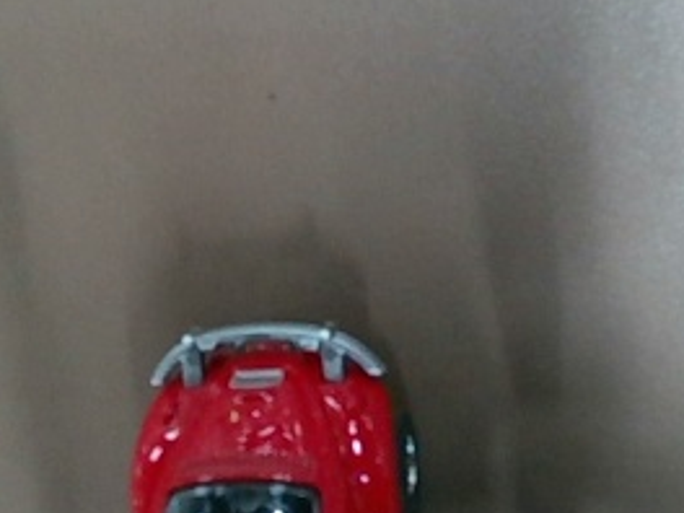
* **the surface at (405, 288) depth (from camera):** 17.2 centimeters.
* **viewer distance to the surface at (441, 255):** 17.0 centimeters.
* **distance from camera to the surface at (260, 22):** 16.8 centimeters.
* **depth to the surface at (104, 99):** 17.5 centimeters.
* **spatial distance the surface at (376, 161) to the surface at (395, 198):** 0.7 centimeters.
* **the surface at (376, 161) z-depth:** 16.9 centimeters.
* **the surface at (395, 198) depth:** 17.0 centimeters.
